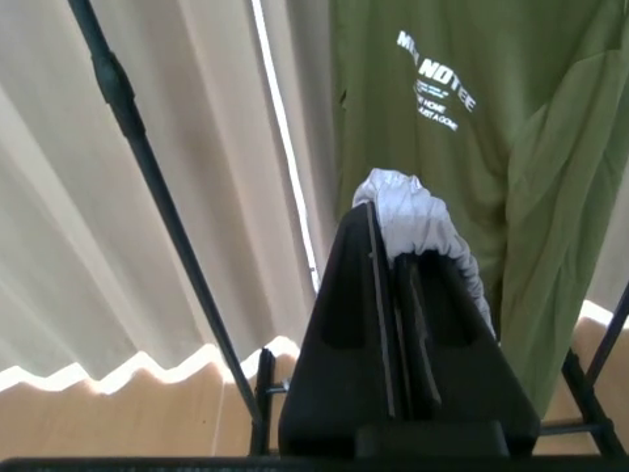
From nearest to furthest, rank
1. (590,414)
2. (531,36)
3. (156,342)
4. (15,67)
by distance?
(531,36) < (15,67) < (590,414) < (156,342)

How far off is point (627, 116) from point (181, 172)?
66.8cm

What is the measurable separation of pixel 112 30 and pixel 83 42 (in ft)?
0.28

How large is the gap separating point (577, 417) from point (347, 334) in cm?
105.0

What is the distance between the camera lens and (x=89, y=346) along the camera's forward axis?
1.13 meters

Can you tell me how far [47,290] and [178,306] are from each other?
0.912 ft

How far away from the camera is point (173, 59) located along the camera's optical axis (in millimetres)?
676

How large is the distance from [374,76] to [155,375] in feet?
3.23

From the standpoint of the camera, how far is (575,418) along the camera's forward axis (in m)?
0.89

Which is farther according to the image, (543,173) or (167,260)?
(167,260)

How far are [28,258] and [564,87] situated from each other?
3.335 feet

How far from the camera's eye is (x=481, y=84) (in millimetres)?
420

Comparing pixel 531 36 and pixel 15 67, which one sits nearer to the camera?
pixel 531 36

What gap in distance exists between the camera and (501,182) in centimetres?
44.9

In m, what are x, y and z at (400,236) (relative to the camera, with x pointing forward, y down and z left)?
(0.113, 0.000, -0.022)

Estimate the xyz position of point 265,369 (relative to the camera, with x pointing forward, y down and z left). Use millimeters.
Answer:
(1116, 339, 127)

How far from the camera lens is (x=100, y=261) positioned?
91.4 centimetres

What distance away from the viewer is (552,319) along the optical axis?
44.1cm

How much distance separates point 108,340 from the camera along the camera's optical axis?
3.757 ft

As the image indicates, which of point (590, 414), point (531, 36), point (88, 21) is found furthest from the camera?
point (590, 414)

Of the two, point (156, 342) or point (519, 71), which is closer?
point (519, 71)

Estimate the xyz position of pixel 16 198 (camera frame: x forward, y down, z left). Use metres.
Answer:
(0.853, -0.071, 0.561)

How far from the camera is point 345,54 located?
0.61 meters
